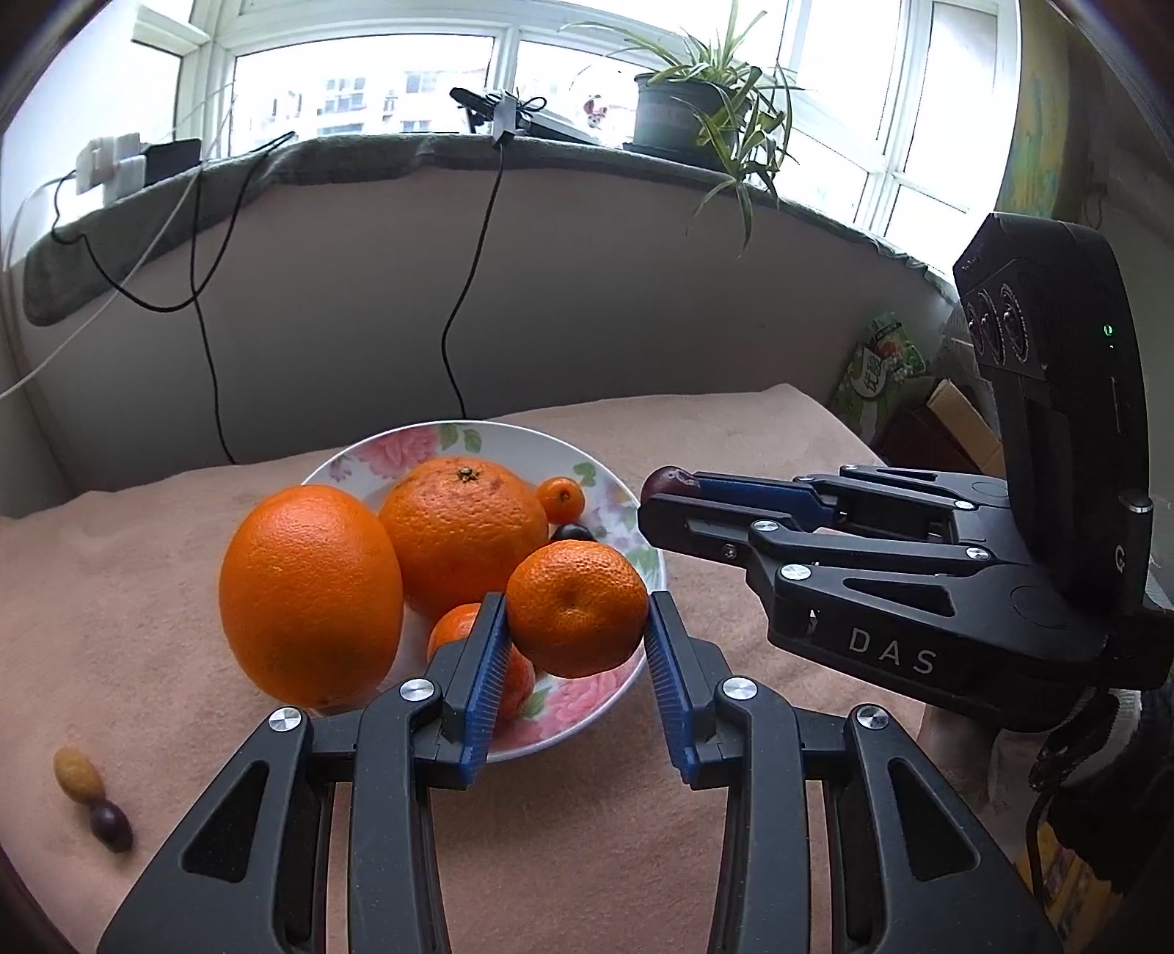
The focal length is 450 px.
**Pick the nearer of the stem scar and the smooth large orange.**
smooth large orange

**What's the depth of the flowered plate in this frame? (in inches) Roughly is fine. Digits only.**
9

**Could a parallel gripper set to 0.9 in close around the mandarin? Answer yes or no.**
no

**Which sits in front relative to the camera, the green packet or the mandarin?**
mandarin

